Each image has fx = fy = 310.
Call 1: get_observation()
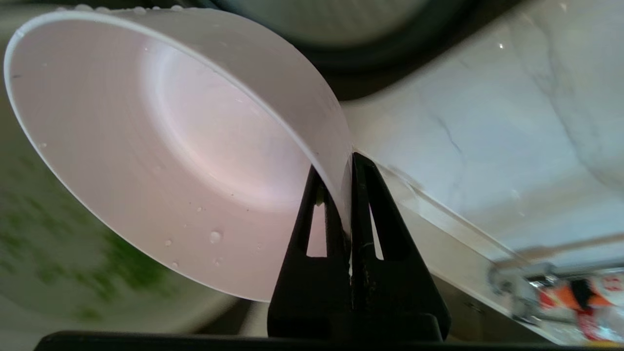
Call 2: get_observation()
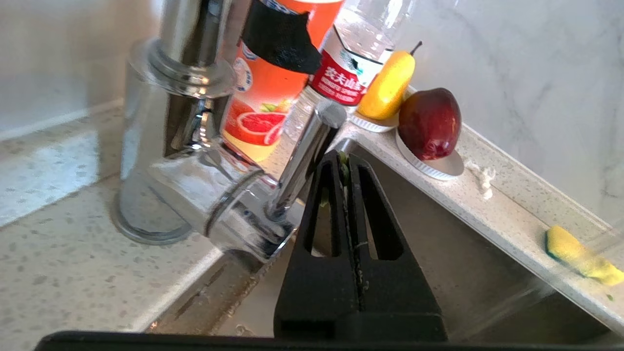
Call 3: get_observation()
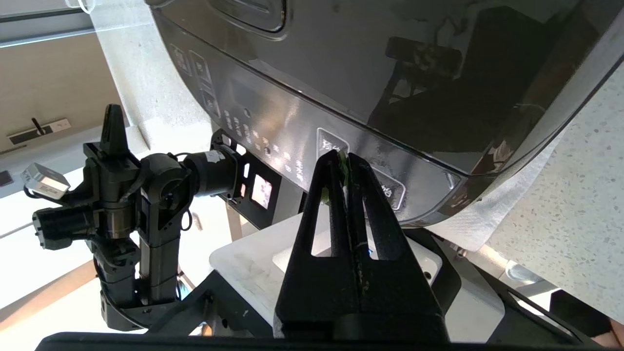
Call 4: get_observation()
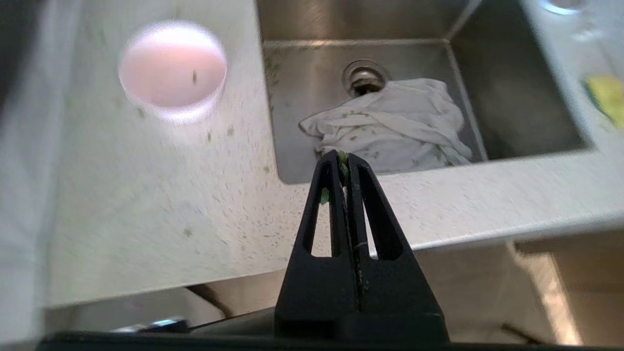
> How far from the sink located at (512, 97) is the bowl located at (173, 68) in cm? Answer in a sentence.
My estimate is 67 cm.
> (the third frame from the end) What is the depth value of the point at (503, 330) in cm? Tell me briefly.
Approximately 47 cm.
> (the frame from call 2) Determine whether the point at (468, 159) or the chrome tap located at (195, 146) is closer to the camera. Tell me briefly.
The chrome tap located at (195, 146).
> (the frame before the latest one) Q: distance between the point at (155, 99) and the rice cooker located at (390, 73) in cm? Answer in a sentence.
I get 88 cm.
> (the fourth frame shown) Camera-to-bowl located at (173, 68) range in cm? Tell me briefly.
Depth: 41 cm.
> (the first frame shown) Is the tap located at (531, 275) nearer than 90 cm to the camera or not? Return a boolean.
true
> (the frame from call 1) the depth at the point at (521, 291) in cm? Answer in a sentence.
It's 60 cm away.
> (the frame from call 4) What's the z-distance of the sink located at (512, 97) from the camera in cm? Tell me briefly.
Looks like 68 cm.
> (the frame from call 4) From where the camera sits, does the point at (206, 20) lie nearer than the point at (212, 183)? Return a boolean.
false
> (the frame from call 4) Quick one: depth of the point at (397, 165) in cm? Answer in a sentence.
I'd estimate 68 cm.
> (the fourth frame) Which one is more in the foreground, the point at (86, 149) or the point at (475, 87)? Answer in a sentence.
The point at (86, 149) is nearer the lens.
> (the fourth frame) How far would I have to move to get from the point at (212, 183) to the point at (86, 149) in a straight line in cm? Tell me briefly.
approx 15 cm
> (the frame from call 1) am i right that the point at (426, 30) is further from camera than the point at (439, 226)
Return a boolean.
false
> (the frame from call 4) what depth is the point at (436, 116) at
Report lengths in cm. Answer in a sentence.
The camera is 73 cm from the point at (436, 116).
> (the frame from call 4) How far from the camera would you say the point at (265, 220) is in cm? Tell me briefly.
37 cm.
